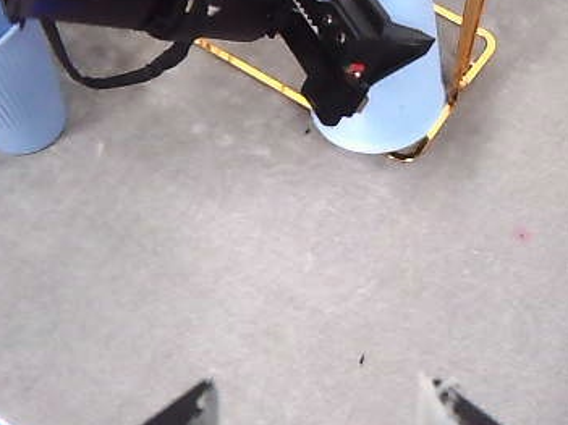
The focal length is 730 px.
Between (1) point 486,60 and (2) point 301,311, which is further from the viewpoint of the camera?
(1) point 486,60

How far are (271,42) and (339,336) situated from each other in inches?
8.96

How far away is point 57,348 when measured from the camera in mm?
437

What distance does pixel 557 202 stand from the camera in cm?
46.9

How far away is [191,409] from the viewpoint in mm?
113

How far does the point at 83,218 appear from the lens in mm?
477

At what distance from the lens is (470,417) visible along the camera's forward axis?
0.364ft

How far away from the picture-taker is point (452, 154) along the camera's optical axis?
0.489m

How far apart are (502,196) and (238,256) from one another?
177 millimetres

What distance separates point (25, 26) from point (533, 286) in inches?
13.05

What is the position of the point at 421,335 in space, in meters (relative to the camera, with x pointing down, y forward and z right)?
(0.074, 0.431, 0.083)

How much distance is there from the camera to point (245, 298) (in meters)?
0.447

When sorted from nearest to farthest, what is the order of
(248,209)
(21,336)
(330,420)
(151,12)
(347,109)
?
(151,12) → (347,109) → (330,420) → (21,336) → (248,209)

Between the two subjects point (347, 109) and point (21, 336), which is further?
point (21, 336)

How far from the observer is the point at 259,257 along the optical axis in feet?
1.508

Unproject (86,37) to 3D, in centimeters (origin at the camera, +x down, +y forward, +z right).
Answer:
(-12.5, 54.6, -14.1)

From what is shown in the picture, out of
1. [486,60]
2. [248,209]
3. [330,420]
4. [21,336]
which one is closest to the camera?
[330,420]

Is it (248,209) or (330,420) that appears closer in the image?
(330,420)

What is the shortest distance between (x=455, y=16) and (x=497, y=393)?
282mm

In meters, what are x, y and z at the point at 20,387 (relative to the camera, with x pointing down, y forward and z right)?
(0.101, 0.427, -0.151)

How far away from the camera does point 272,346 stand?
17.01 inches

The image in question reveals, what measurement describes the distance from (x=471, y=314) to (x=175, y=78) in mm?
263

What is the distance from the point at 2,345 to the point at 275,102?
9.26 inches
